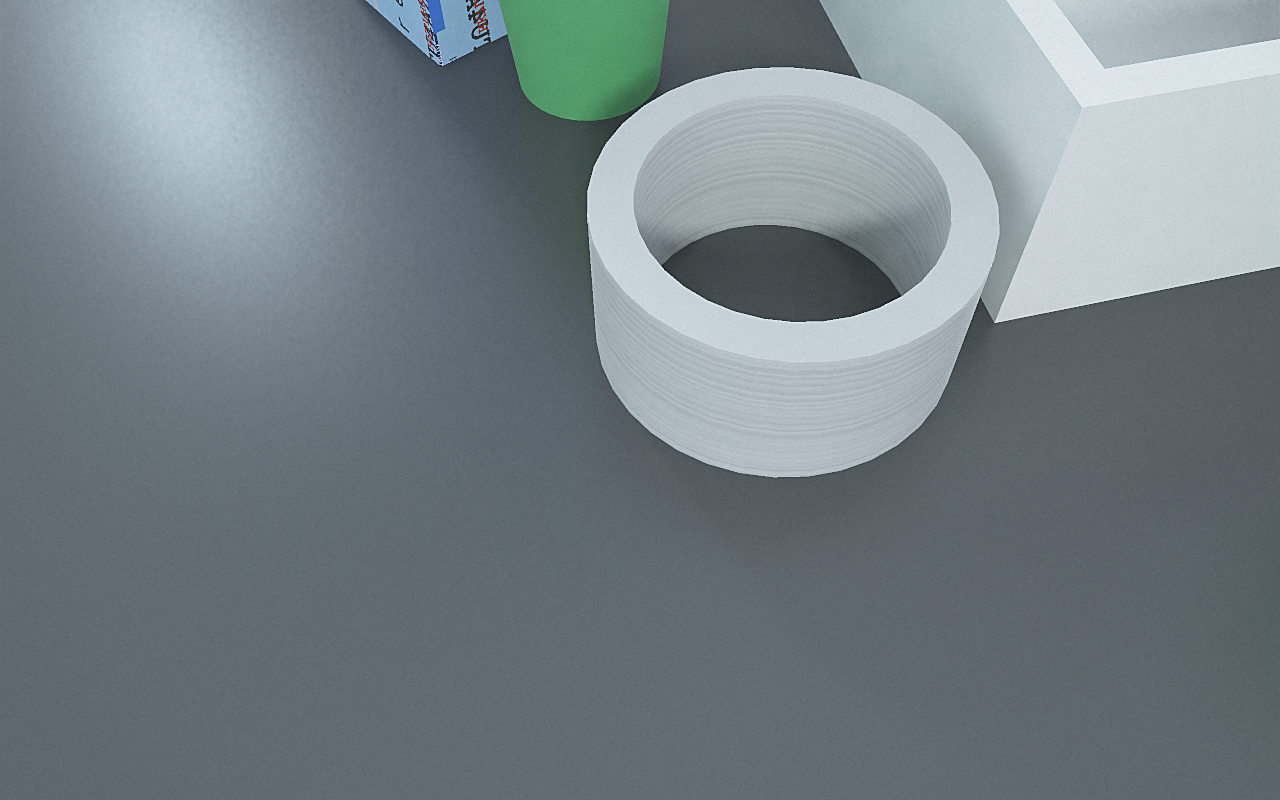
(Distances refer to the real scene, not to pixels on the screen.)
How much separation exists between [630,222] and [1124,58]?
0.671 feet

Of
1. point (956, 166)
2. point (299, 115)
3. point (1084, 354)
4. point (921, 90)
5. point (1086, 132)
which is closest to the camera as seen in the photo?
point (1086, 132)

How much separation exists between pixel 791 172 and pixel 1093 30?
0.142 m

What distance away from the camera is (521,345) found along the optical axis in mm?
296

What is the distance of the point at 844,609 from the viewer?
251 mm

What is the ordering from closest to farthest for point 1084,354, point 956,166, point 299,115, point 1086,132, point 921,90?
point 1086,132 → point 956,166 → point 1084,354 → point 921,90 → point 299,115

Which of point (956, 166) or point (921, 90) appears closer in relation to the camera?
point (956, 166)

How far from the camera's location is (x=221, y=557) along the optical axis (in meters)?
0.260

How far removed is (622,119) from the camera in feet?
1.143

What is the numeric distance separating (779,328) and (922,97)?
0.390 feet

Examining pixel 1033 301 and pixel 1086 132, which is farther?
pixel 1033 301

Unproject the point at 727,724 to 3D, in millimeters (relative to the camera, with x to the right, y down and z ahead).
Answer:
(19, 71, 236)

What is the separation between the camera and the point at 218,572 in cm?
25.8

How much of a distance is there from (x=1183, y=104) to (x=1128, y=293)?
7.0 cm

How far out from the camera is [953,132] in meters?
0.272

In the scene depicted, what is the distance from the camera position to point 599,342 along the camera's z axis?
0.286 metres

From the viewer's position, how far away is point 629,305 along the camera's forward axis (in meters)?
0.246

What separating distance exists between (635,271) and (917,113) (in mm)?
89

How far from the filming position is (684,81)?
1.177ft

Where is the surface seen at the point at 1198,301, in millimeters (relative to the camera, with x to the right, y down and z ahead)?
(156, -28, 302)

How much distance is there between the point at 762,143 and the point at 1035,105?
72mm

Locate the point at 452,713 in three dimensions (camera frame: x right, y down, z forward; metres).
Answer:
(-0.041, 0.069, 0.238)
